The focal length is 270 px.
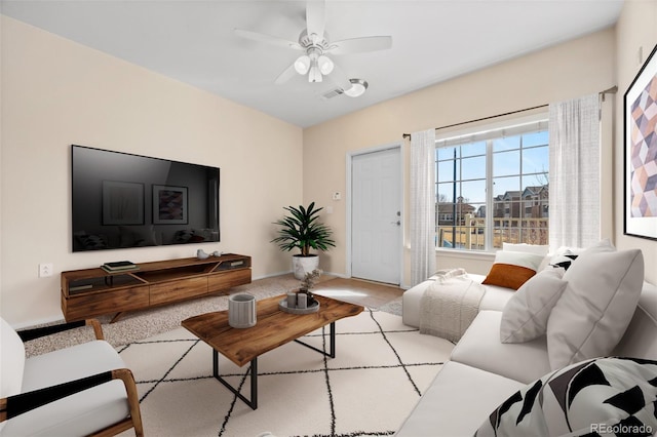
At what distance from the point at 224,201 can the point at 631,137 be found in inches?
168

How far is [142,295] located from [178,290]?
339 mm

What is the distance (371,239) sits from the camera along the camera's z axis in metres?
4.47

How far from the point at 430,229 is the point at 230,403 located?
2961 mm

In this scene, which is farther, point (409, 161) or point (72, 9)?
point (409, 161)

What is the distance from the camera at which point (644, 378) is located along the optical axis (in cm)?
50

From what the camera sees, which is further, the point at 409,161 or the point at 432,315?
the point at 409,161

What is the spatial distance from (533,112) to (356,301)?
2.90 metres

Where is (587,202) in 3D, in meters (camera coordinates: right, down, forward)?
(2.46, -0.15, 2.61)

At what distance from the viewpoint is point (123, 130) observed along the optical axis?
309cm

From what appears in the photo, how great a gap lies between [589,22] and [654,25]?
1229 mm

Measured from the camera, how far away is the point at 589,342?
3.18ft

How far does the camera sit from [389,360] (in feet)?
6.49

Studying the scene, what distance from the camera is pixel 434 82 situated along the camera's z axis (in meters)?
3.59

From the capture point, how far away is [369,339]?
233 centimetres

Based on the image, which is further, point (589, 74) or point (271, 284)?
point (271, 284)

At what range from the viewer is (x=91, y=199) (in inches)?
112

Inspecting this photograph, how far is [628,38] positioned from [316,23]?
7.85 feet

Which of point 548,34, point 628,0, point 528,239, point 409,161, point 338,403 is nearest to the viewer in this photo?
point 338,403

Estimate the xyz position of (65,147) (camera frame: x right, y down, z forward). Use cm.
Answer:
(-261, -71, 273)

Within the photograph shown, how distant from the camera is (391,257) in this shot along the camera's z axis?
4.23 m

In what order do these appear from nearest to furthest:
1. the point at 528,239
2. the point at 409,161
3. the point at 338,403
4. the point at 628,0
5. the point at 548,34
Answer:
the point at 338,403 → the point at 628,0 → the point at 548,34 → the point at 528,239 → the point at 409,161

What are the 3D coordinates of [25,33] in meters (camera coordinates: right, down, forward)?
(-2.76, -1.69, 2.50)
